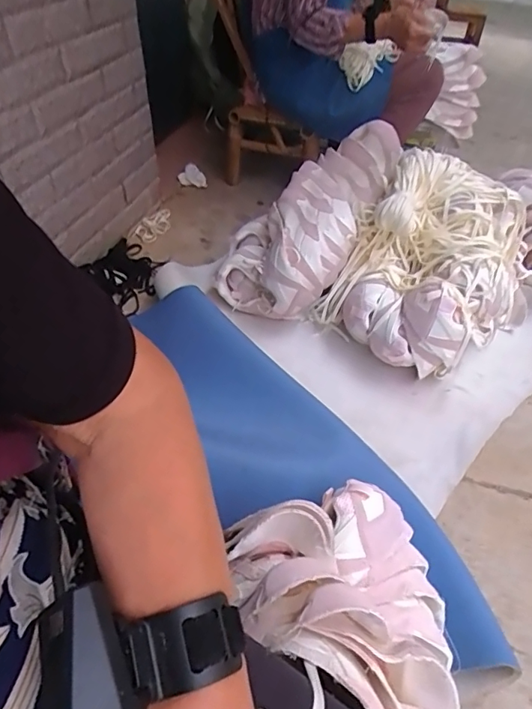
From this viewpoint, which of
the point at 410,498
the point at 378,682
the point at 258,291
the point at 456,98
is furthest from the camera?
the point at 456,98

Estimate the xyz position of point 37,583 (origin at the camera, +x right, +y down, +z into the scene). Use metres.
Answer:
(-0.127, 0.127, 0.270)

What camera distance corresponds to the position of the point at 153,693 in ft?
0.734

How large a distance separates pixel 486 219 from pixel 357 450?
0.528 m

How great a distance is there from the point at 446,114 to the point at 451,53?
0.469ft

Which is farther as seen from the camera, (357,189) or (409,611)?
(357,189)

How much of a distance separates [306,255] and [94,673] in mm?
845

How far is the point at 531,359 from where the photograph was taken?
3.353 feet

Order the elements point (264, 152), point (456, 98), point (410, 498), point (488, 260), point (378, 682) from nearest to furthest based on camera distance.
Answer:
point (378, 682) → point (410, 498) → point (488, 260) → point (456, 98) → point (264, 152)

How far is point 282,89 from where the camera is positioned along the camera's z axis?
4.121 ft

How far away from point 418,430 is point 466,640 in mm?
390

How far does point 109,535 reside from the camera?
25.0cm

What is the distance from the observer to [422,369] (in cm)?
96.1

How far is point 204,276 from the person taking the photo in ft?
3.750

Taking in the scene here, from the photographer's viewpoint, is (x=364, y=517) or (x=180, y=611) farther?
(x=364, y=517)

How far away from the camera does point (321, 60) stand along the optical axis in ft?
3.698

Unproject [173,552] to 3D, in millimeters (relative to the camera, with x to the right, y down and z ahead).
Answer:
(-46, 99, 244)

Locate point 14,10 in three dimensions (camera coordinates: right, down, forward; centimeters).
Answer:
(-40.4, -55.3, 78.0)

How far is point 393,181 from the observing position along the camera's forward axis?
3.180 feet

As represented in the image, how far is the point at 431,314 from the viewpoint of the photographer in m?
0.896

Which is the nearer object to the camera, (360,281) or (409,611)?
(409,611)

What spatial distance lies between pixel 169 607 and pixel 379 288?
2.806ft

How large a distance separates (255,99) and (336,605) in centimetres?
126.1
